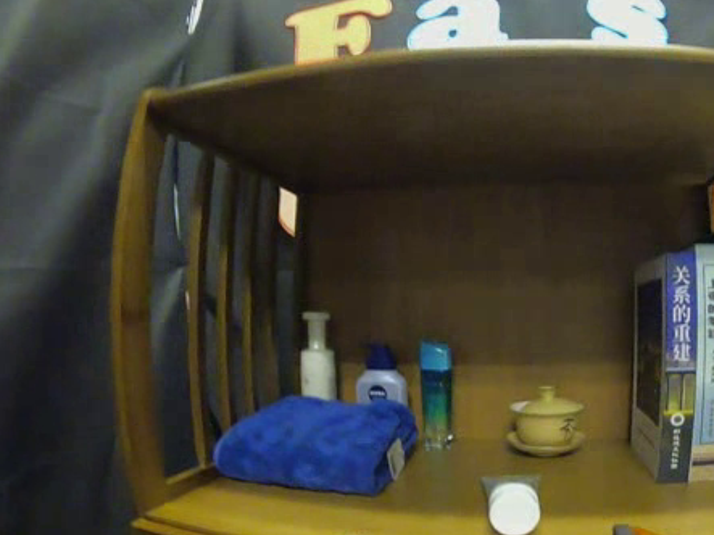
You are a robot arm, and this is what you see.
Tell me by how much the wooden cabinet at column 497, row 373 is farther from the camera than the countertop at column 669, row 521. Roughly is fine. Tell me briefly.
Roughly 13in.
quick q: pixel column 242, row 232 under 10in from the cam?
No.
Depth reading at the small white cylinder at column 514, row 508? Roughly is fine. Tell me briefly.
14in.
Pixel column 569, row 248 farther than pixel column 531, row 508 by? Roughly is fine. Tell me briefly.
About 12in further away.
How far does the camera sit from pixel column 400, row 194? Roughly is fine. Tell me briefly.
Roughly 29in from the viewpoint.
